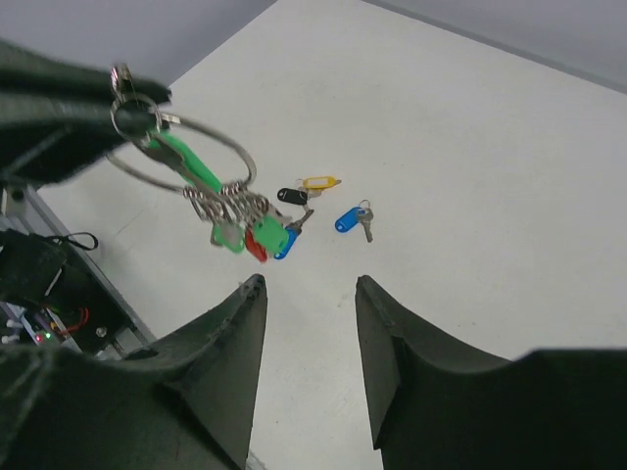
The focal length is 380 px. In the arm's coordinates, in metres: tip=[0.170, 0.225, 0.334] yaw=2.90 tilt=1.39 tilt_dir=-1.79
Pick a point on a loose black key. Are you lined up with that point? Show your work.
Loose black key: pixel (291, 195)
Where the gripper would land if lowered vertically: (360, 390)
Error right in the image ≈ -0.086 m
Error up in the image ≈ 0.272 m
Image right, in the arm's axes = (cos(yaw), sin(yaw)) = (cos(2.90), sin(2.90)) = (-0.971, 0.239)
Image up, in the arm's axes = (-sin(yaw), cos(yaw)) = (-0.239, -0.971)
Move = error right · image right + error up · image up = -0.086 · (-0.971, 0.239) + 0.272 · (-0.239, -0.971) = (0.018, -0.285) m
New position = tip + move = (0.170, 0.225) + (0.018, -0.285) = (0.188, -0.060) m
Length of the move = √(0.018² + (-0.285)²) = 0.286 m
Lined up (within 0.02 m)? 0.286 ≥ 0.02, so no
